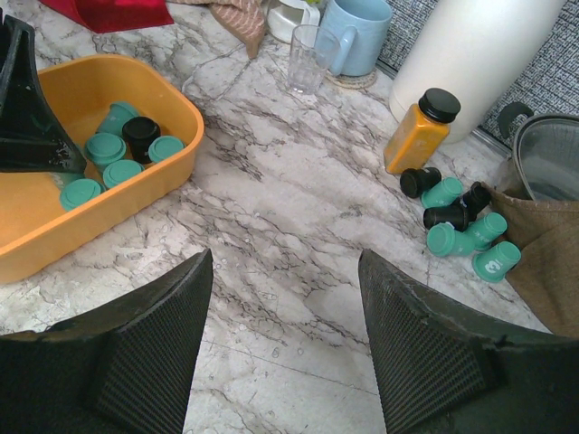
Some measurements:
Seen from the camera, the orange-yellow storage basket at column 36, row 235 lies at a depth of 252mm.
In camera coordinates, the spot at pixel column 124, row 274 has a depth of 316mm.
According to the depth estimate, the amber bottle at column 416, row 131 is 392mm from the camera.
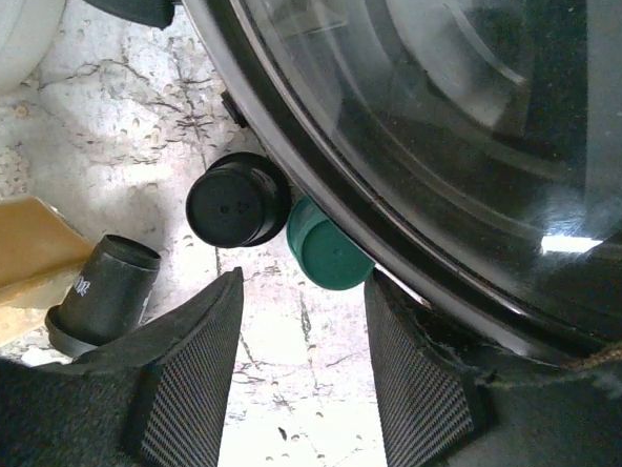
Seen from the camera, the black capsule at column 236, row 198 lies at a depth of 130mm.
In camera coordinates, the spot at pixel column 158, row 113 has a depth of 167mm.
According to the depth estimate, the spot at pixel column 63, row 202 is 177mm from the camera.
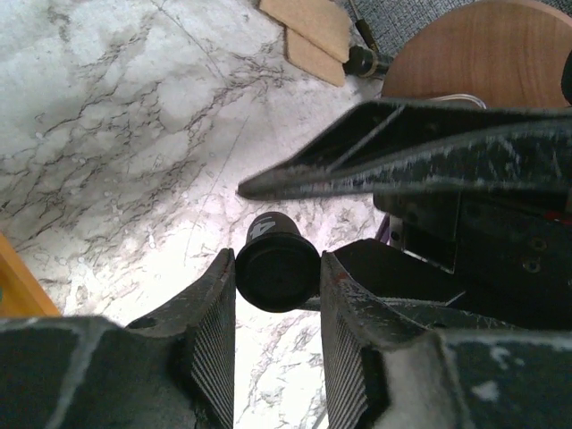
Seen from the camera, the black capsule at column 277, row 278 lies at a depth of 145mm.
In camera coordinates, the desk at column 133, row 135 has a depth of 311mm.
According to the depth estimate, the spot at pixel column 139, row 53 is 338mm from the camera.
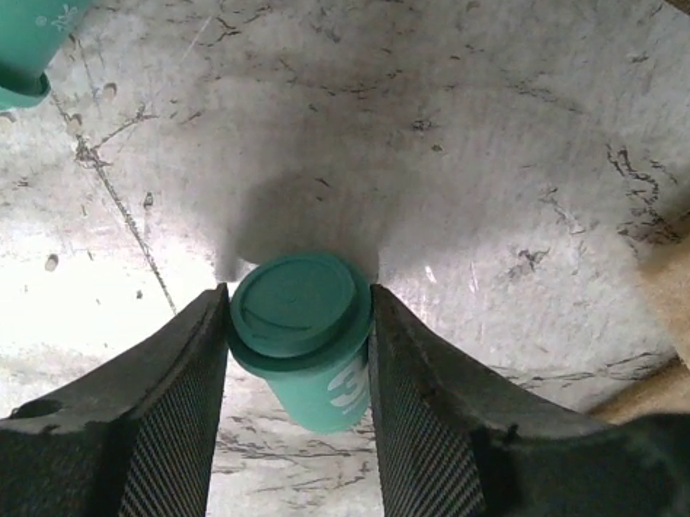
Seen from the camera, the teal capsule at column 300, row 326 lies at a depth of 132mm.
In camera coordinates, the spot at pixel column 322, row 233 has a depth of 149mm.
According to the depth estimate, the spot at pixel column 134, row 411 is 72mm from the camera.
